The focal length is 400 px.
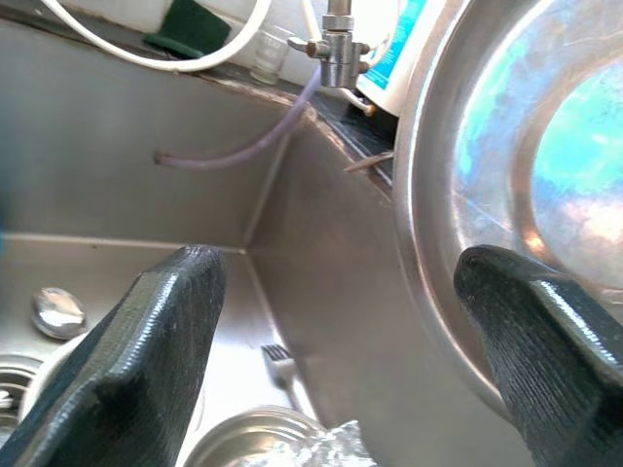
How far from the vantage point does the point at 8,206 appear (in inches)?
16.05

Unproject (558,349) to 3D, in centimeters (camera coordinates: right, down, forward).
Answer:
(4.1, 2.0, 6.4)

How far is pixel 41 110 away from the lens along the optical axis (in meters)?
0.369

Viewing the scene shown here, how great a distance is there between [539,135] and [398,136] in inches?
2.01

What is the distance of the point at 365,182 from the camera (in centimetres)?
35.0

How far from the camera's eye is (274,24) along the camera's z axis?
0.439m

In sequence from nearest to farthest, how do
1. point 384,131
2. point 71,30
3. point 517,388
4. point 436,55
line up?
point 517,388 < point 436,55 < point 71,30 < point 384,131

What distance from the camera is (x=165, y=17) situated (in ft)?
1.322

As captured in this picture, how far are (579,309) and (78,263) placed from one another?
0.481 meters

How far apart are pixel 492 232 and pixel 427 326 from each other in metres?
0.042

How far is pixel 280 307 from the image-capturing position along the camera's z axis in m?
0.462

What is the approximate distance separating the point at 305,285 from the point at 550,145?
0.314 meters

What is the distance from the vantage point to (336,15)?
293mm

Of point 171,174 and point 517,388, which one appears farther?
point 171,174

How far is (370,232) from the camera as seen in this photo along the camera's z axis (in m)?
0.339

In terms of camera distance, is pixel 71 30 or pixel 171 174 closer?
pixel 71 30

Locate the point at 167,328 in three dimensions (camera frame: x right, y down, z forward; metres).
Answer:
(-0.025, 0.016, 0.066)

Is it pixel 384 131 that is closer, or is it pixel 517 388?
pixel 517 388

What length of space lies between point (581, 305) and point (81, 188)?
1.551 feet

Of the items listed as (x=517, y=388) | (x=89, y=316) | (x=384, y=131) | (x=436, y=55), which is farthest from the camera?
(x=384, y=131)

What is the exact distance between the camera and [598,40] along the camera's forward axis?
13.5 centimetres

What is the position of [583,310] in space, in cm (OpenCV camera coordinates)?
(4.6, 1.4, 6.6)
